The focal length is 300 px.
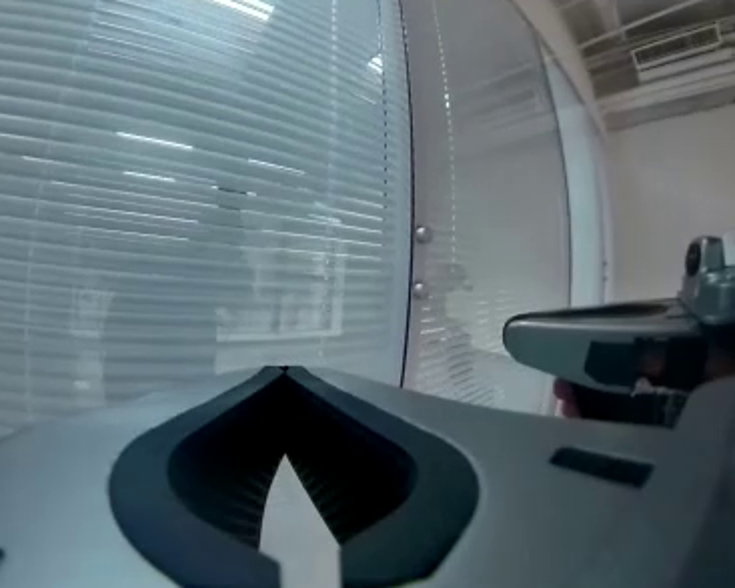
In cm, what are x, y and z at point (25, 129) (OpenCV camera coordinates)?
(-32.8, -14.9, 14.2)

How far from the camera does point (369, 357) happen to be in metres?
0.485

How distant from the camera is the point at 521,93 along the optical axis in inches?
35.26

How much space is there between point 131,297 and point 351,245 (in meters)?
0.301

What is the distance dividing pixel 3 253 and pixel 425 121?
2.224ft

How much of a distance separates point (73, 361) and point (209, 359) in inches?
5.87

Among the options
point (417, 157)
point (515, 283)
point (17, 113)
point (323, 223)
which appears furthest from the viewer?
point (515, 283)

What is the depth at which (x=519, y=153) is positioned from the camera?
84.3 centimetres

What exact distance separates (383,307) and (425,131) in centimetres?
34.4

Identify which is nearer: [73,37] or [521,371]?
[73,37]

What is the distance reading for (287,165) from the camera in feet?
1.174

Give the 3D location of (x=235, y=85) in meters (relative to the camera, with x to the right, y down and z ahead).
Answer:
(-0.154, -0.260, 0.291)

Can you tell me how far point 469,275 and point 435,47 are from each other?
20.61 inches

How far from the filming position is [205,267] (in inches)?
11.93

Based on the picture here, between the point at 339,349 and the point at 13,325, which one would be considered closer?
the point at 13,325

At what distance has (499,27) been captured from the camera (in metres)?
0.835

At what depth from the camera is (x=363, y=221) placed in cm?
45.4

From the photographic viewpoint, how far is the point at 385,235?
485 millimetres

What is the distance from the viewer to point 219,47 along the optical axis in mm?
266

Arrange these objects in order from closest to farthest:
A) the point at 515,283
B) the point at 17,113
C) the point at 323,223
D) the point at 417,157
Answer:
1. the point at 17,113
2. the point at 323,223
3. the point at 417,157
4. the point at 515,283

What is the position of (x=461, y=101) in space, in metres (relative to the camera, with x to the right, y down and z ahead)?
(0.246, -0.438, 0.635)

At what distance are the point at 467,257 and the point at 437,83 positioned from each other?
1.250ft

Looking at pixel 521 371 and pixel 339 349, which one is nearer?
pixel 339 349
